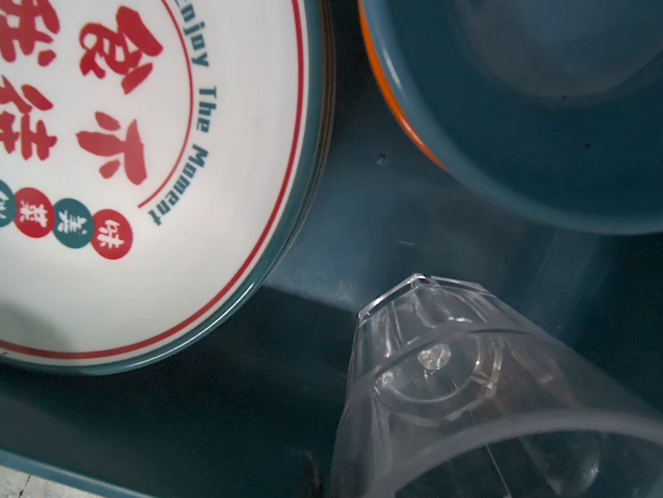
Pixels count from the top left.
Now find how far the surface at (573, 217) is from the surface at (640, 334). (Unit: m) 0.084
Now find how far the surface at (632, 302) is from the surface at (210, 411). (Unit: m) 0.171
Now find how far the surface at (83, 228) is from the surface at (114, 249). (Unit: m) 0.014
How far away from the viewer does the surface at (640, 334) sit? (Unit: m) 0.132
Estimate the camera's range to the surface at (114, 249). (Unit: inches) 6.0
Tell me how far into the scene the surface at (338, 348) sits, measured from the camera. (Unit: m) 0.181
